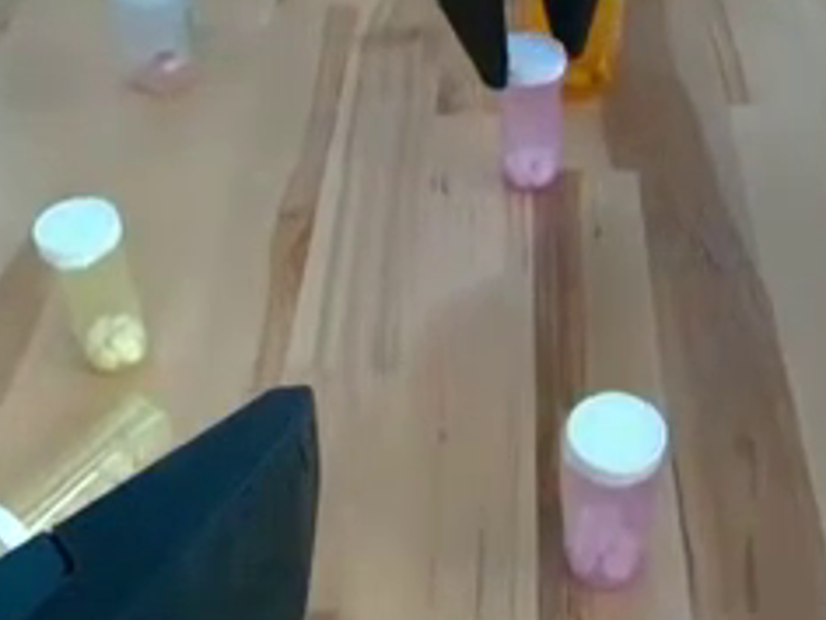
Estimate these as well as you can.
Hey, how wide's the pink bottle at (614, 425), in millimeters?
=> 25 mm
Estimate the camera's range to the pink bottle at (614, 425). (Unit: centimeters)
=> 30.1 cm
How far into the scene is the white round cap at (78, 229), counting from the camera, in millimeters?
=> 363 mm
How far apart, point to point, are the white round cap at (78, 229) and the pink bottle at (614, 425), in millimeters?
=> 184 mm
